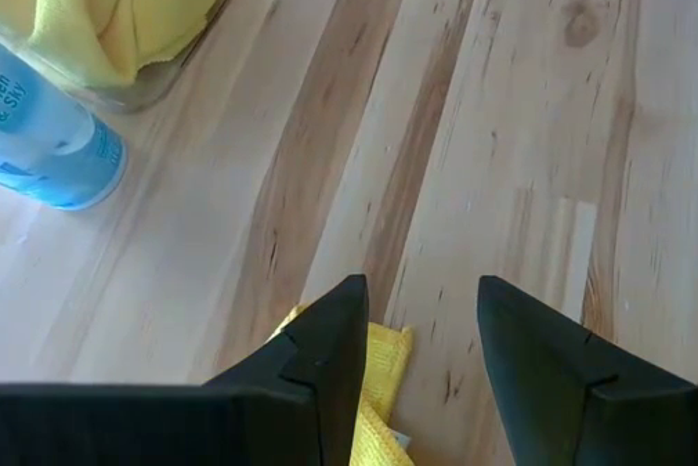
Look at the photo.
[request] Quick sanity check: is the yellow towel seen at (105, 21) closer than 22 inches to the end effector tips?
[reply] Yes.
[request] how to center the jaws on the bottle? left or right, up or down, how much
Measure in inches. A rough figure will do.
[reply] 7 inches left and 1 inch up.
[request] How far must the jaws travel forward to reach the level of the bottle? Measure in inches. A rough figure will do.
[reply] 4 inches.
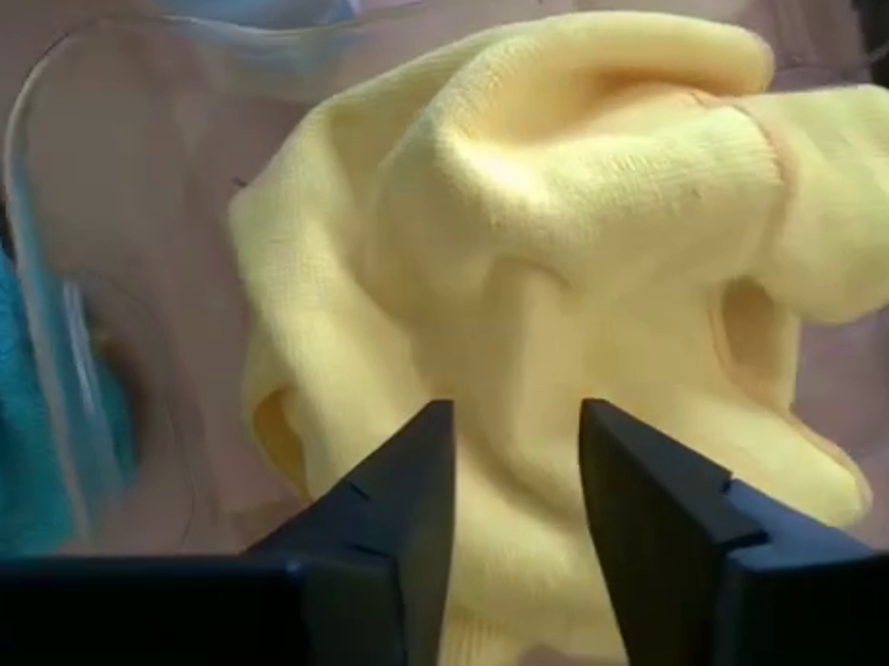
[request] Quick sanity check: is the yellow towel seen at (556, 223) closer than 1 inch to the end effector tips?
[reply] No.
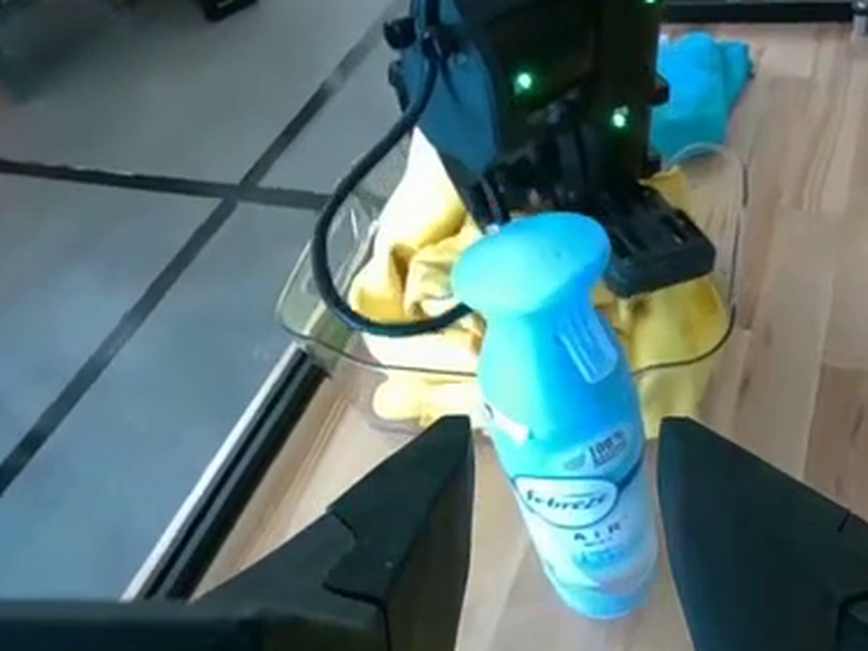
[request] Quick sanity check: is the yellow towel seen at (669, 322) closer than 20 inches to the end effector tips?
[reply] Yes.
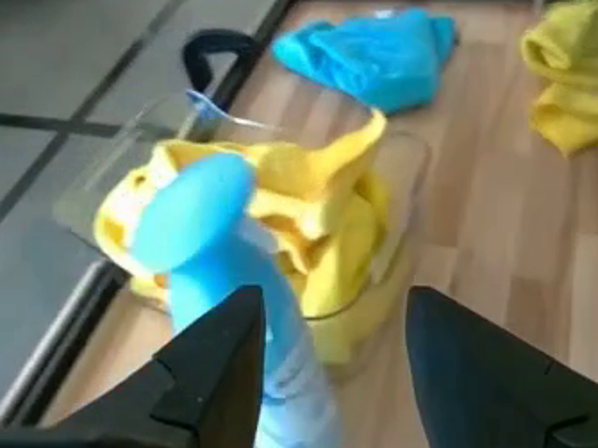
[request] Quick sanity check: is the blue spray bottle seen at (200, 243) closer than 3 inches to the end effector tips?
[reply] No.
